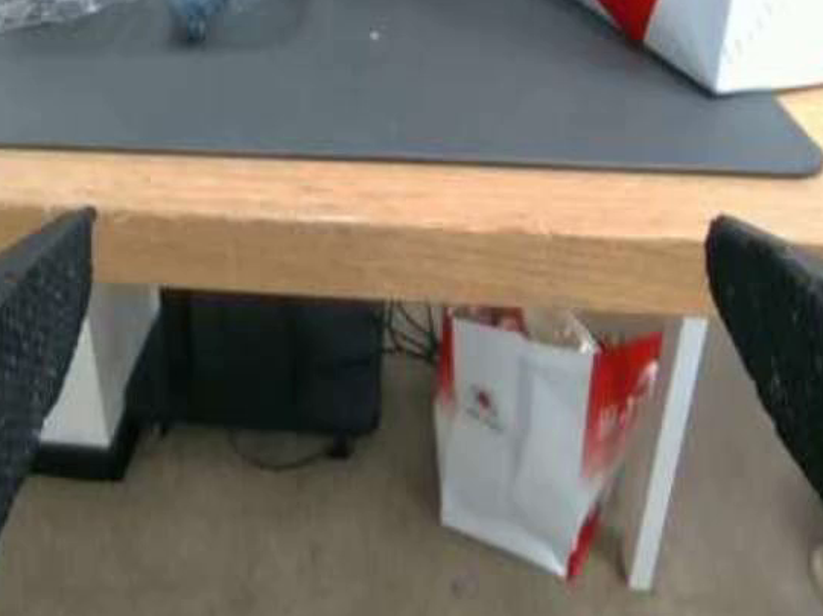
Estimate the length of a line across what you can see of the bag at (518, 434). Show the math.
True span: about 26.6 cm
Edge pixels: (434, 415), (620, 458)
Span in pixels = sqrt((620 - 434)^2 + (458 - 415)^2) = 191 px
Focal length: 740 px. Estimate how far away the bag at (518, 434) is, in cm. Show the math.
Distance = focal length * true span / span in pixels = 740 * 26.6 / 191 = 103.1 cm
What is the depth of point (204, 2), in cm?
34.7
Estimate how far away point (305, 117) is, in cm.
28.3
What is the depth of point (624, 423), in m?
1.041
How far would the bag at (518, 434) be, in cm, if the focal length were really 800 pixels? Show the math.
Distance = focal length * true span / span in pixels = 800 * 26.6 / 191 = 111.4 cm
